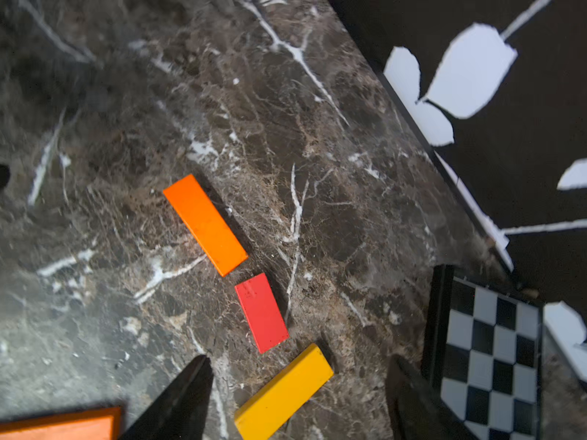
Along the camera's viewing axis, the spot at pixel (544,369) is 0.32 meters out.
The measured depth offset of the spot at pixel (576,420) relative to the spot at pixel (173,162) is 0.08 meters.
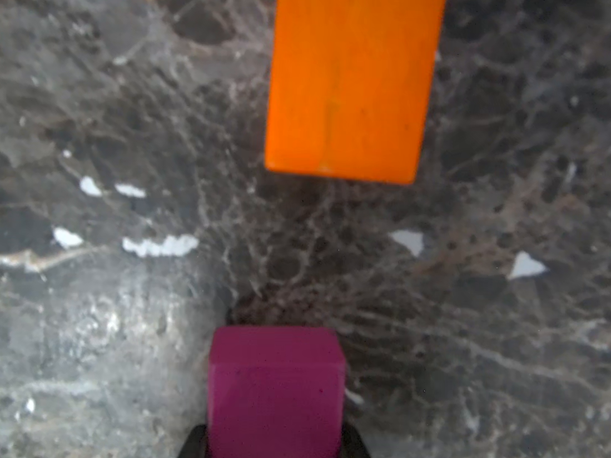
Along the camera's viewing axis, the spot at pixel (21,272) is 0.08 meters out.
